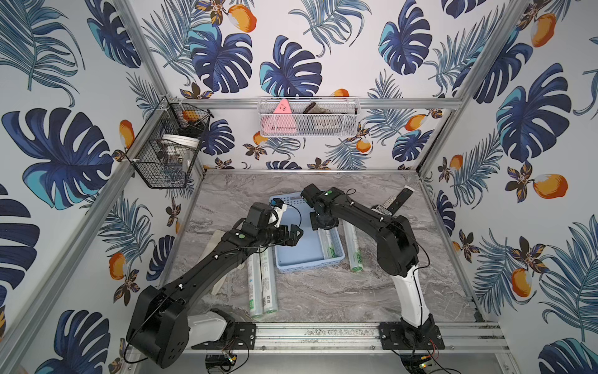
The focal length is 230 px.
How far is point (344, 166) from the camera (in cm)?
127.5
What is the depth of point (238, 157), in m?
1.235
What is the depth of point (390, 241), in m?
0.537
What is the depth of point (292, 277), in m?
0.889
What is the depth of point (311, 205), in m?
0.795
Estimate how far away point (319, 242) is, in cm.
95.4
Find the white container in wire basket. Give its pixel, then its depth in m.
(185, 151), 0.818 m
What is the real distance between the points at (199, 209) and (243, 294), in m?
0.465
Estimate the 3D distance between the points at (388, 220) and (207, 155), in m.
0.977
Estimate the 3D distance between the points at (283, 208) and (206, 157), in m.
0.674
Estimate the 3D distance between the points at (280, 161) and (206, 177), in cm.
40.3
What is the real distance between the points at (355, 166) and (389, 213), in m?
0.346
